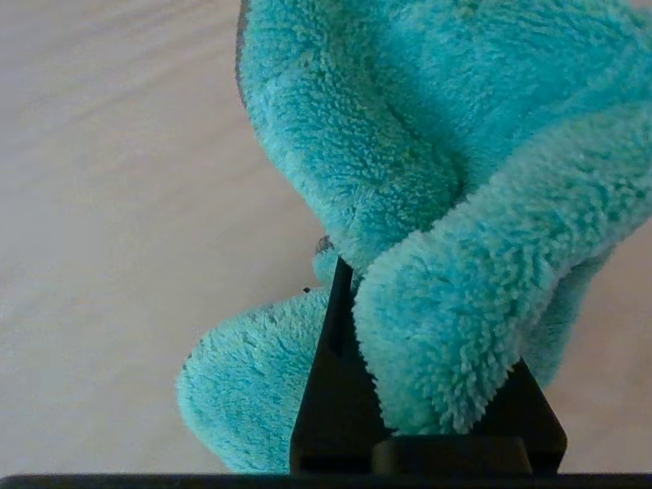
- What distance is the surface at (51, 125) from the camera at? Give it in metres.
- Close to 0.186m.
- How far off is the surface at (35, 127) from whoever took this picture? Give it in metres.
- Somewhere near 0.186m.
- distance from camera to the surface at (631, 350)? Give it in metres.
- That's 0.168m.
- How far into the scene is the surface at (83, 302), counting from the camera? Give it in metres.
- Somewhere near 0.162m.
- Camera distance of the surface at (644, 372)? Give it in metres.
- Looks like 0.165m.
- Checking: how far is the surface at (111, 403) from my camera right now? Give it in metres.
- The camera is 0.151m from the surface at (111, 403).
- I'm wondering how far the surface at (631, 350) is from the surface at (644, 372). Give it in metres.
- About 0.010m.
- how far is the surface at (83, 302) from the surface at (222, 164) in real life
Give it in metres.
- Around 0.072m, point to point.
